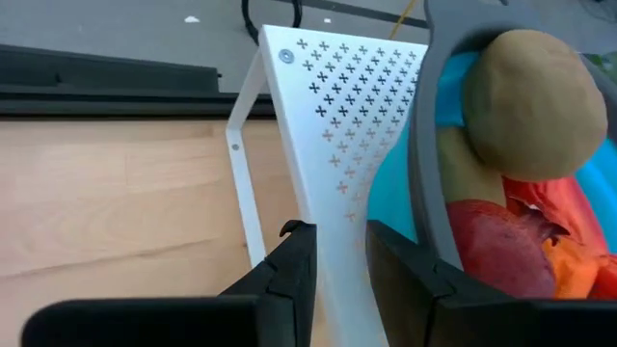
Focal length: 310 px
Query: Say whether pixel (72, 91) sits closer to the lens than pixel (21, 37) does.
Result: Yes
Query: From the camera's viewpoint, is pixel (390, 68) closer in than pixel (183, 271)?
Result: Yes
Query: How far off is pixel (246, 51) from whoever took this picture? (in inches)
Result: Approx. 52.9 inches
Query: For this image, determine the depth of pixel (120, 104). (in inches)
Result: Approx. 10.3 inches
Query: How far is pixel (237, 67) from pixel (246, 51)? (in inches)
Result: Approx. 4.0 inches
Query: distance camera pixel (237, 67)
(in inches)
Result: Approx. 51.1 inches
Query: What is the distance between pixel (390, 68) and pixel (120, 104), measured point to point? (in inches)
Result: Approx. 8.8 inches
